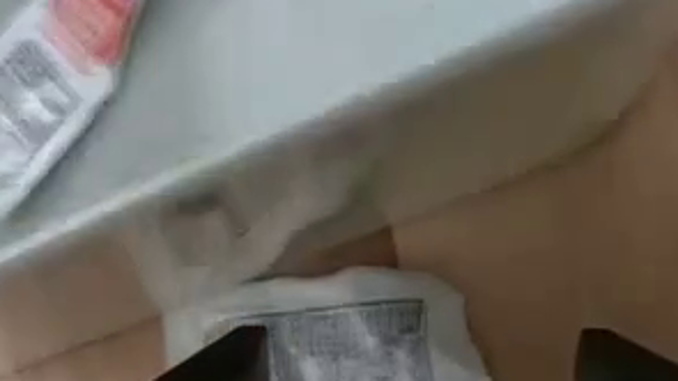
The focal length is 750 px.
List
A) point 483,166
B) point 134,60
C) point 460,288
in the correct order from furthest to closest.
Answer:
point 134,60 → point 460,288 → point 483,166

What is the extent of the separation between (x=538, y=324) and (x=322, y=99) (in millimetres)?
52

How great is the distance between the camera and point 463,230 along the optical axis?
0.399 feet

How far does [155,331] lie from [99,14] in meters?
0.06

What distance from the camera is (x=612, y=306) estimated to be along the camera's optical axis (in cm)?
11.1

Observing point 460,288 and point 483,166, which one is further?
point 460,288

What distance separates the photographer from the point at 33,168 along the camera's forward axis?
0.15 metres

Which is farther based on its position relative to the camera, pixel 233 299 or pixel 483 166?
pixel 233 299

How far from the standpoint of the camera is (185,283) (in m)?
0.11

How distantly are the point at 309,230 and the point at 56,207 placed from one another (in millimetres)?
68

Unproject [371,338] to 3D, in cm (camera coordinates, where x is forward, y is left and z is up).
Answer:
(12.2, -0.5, -2.5)

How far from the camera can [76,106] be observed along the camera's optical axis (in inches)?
5.78

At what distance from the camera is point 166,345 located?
5.59 inches

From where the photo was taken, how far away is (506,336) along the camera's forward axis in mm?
117

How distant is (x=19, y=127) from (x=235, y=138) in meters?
0.05

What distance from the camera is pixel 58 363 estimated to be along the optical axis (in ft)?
0.50

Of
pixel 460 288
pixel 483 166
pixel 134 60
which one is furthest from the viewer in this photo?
pixel 134 60

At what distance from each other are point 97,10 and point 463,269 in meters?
0.09

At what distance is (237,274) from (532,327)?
0.05m

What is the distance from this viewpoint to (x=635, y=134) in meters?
0.11

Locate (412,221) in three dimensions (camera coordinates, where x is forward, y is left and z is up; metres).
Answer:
(0.125, -0.012, -0.005)

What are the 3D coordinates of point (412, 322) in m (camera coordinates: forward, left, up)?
(0.121, -0.012, -0.022)

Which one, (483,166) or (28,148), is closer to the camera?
(483,166)
